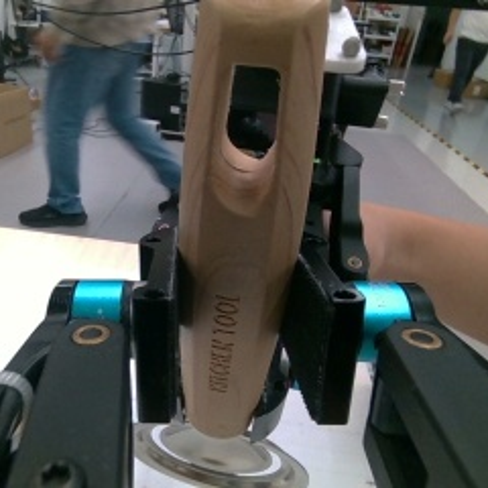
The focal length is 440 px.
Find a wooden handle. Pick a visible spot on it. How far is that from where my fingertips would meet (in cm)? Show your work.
Where the fingertips would meet: at (225, 273), depth ≈ 11.4 cm
Wooden handle: at (245, 192), depth ≈ 8.0 cm
Ahead = object depth - fingertip depth = 8.0 - 11.4 = -3.4 cm
Right of the fingertips ≈ 0.1 cm
Down from the fingertips ≈ -1.7 cm
Total distance = √(ahead² + right² + down²) = √((-3.4)² + 0.1² + (-1.7)²) = 3.8 cm
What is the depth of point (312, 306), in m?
0.081
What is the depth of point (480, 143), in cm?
359.0
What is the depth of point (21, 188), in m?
2.309
